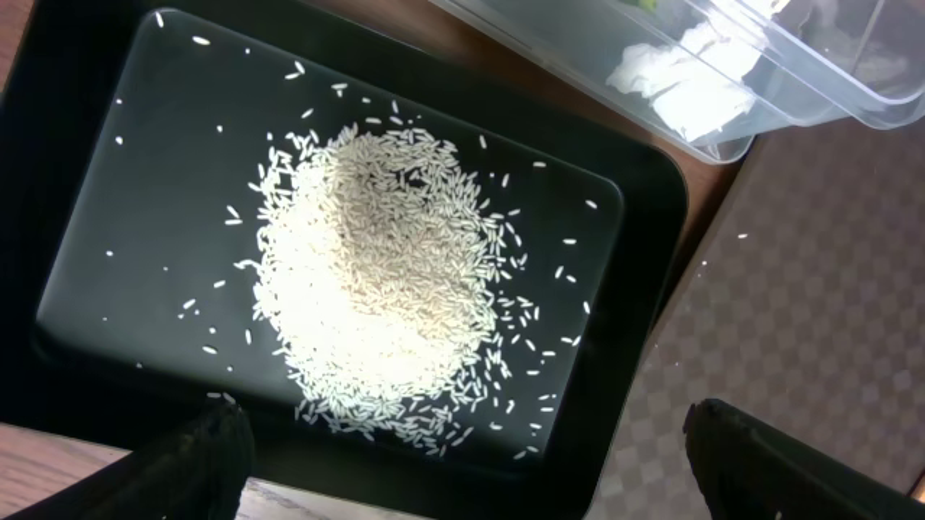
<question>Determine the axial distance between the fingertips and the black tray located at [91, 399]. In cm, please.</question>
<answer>8.2</answer>
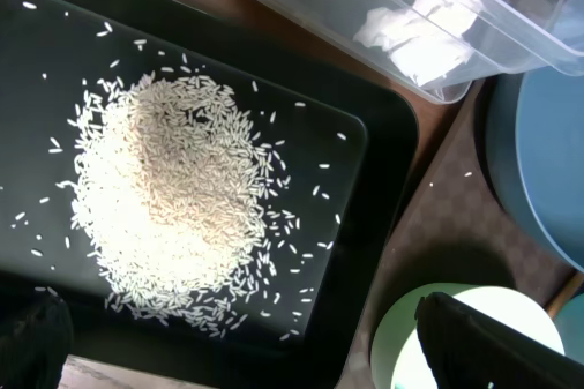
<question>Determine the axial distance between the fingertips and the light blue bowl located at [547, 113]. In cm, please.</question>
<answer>19.9</answer>
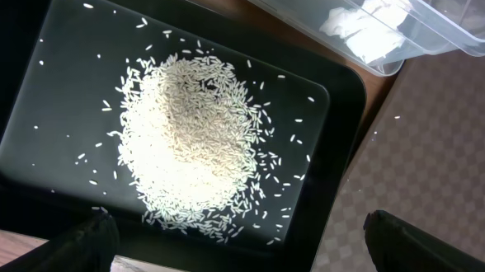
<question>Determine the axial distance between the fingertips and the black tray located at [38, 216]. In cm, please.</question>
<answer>8.0</answer>
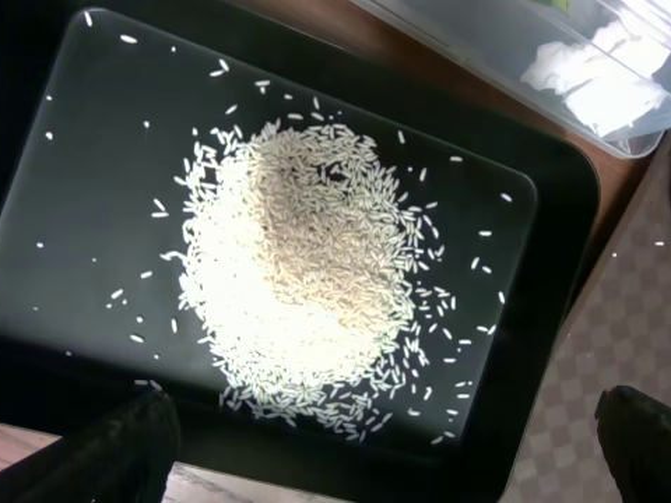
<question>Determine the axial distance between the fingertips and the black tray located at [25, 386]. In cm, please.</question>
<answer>8.3</answer>
